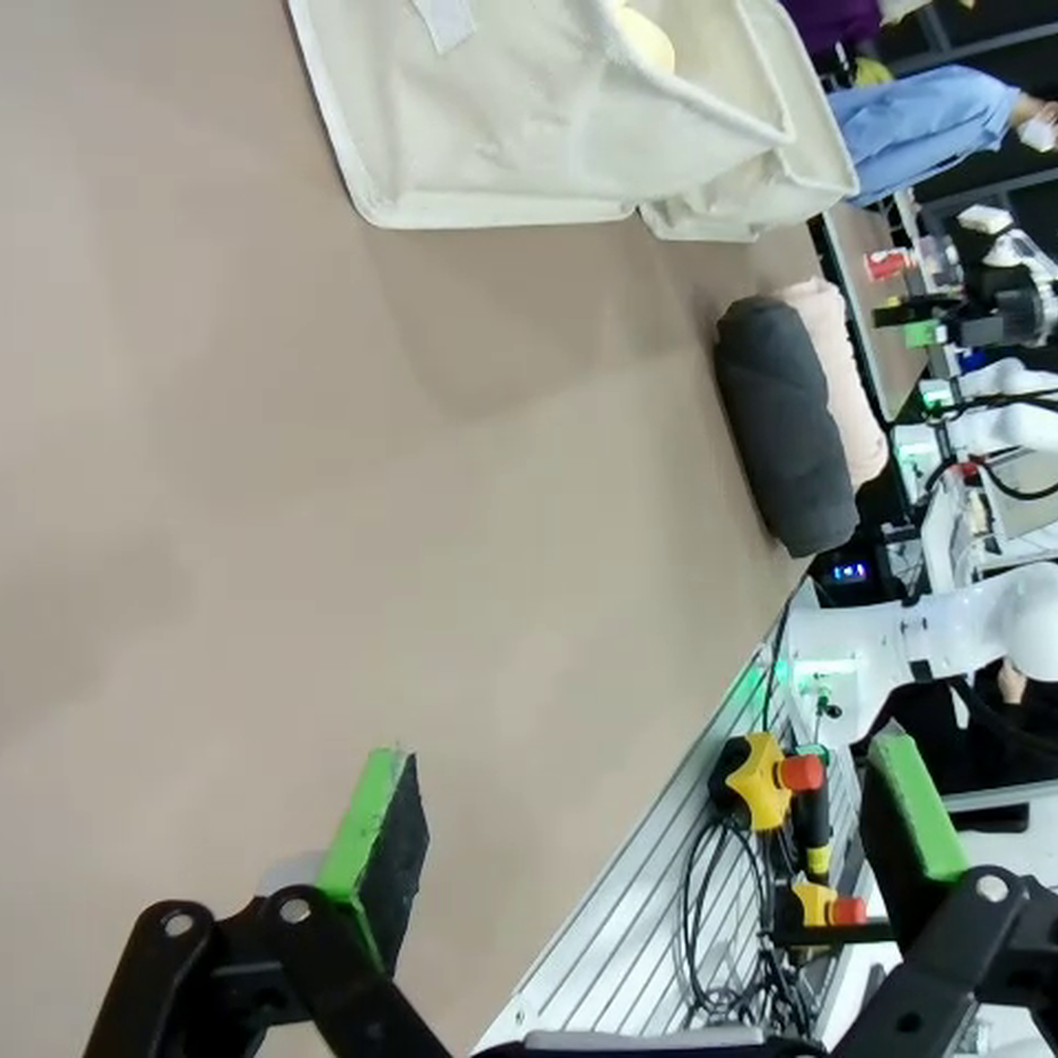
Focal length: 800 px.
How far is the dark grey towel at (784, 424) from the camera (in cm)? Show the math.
True size ≈ 21.0 cm
Edge pixels: (747, 298), (821, 550)
Size in pixels = √((821 - 747)² + (550 - 298)²) = 263 px
Distance from the camera = focal length · true size / size in pixels = 800 · 21.0 / 263 = 63.9 cm
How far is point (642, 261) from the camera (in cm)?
55.3
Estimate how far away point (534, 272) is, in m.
0.426
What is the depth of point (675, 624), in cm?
48.6
